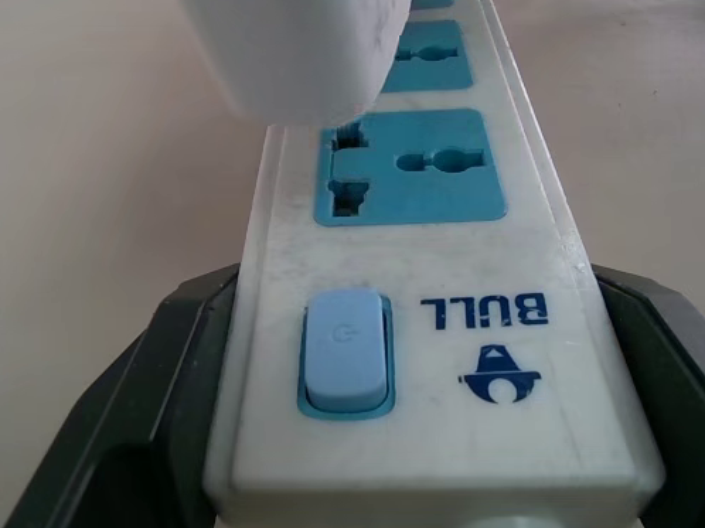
I want to know how far the power strip at pixel (429, 312) is from the camera. Measure in inches.

Somewhere near 3.1 in.

Looking at this photo, what's the depth of the point at (513, 419)? Measure in inches.

Roughly 2.8 in from the viewpoint.

Which is at less depth: the point at (351, 6) or the point at (399, 10)?

The closer one is the point at (351, 6).

Work out how far the point at (651, 459) is from the camera's viewpoint. Measure in inches.

Around 2.6 in.

At what distance from the camera does the point at (620, 323) appear? Measure in inches.

That's 3.1 in.

